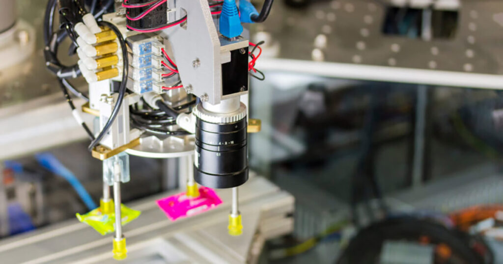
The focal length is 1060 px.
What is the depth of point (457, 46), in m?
0.933
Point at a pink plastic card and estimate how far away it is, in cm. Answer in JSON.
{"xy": [189, 204], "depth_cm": 75.1}
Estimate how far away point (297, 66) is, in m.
0.908
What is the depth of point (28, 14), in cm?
91.6
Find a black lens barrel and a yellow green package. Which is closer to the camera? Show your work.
Black lens barrel: pixel (221, 154), depth ≈ 65.2 cm
Yellow green package: pixel (107, 219), depth ≈ 73.6 cm
Depths: 65.2 < 73.6
Closer: black lens barrel
